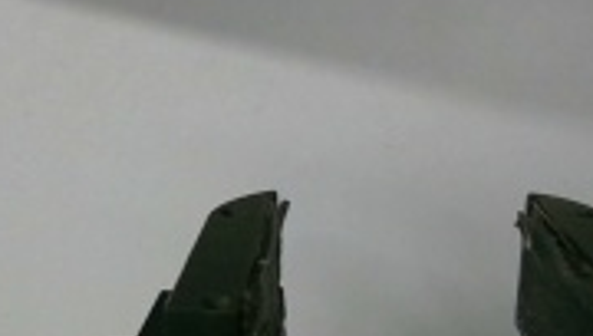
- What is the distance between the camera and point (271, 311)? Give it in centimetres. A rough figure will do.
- 9cm
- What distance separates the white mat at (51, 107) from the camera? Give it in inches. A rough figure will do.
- 8in
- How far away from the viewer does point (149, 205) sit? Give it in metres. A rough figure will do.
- 0.17m
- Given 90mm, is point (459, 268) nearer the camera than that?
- No
